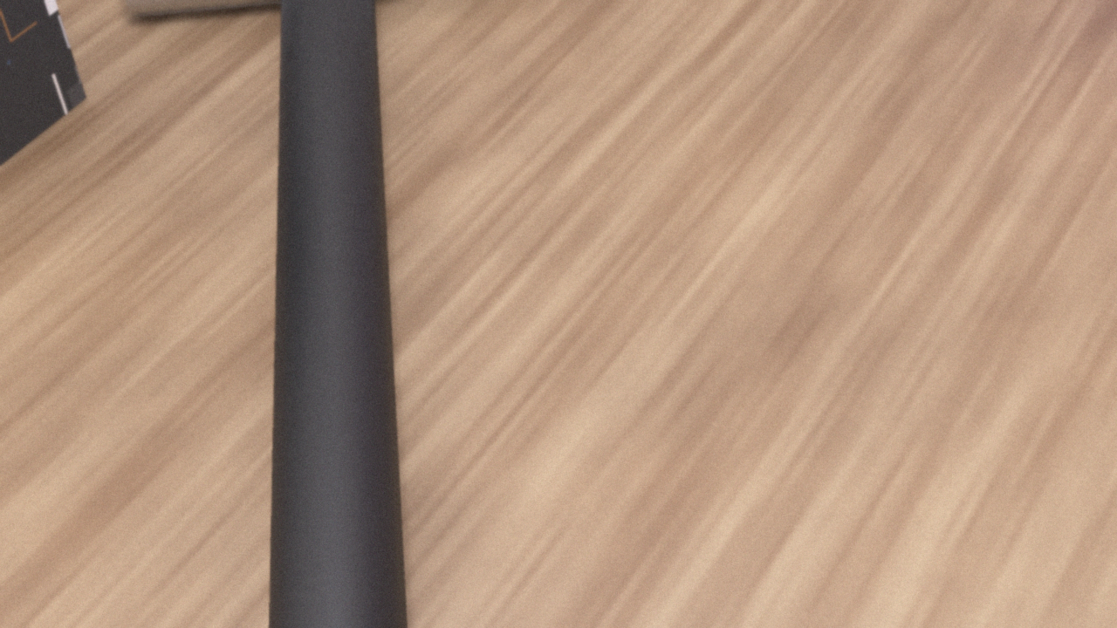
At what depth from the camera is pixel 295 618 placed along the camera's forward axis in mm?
267

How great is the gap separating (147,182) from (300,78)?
0.159ft

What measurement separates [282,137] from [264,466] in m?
0.084

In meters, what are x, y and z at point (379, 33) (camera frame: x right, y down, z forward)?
(-0.049, -0.077, 0.422)

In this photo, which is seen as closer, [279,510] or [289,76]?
[279,510]

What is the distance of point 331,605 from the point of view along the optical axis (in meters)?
0.266

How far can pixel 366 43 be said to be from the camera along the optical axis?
1.267ft

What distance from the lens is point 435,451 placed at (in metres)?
0.321

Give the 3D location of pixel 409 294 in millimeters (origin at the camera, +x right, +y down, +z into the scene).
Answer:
(-34, -4, 353)

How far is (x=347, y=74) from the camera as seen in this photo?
14.60 inches

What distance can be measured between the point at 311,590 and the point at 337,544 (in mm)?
10

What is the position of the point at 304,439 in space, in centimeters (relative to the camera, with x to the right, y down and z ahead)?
(-4.8, 2.4, 29.3)

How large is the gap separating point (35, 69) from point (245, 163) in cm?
5.8

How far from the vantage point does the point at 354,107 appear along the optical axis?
0.363 metres

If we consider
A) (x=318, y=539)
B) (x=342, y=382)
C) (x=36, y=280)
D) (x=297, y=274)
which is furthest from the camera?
(x=36, y=280)

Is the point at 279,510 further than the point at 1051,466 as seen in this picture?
No

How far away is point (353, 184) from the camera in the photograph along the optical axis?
0.344 m

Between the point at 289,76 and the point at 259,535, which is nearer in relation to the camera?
the point at 259,535

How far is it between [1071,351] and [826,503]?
0.229 ft

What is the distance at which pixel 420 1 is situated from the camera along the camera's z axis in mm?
431

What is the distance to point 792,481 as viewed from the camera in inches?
12.31

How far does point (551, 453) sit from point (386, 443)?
1.52 inches

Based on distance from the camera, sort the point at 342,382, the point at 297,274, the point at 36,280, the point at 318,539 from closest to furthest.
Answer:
the point at 318,539 < the point at 342,382 < the point at 297,274 < the point at 36,280
